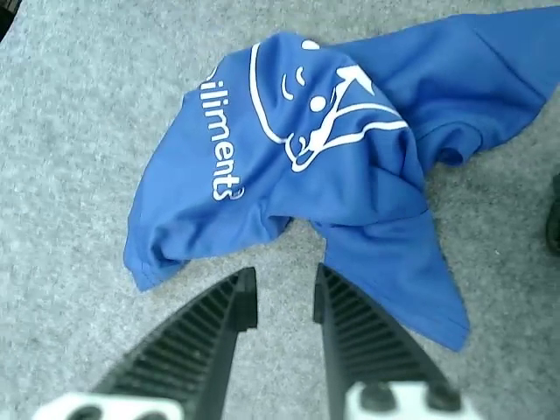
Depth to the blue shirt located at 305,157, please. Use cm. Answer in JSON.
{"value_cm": 25.0}

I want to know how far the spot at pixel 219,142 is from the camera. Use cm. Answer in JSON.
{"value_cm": 27.9}

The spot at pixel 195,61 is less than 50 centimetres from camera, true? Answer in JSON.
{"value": true}

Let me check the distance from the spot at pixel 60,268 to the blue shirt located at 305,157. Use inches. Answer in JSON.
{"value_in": 8.7}

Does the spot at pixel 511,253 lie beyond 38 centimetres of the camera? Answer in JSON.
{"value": false}

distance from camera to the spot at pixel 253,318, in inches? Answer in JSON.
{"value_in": 4.9}

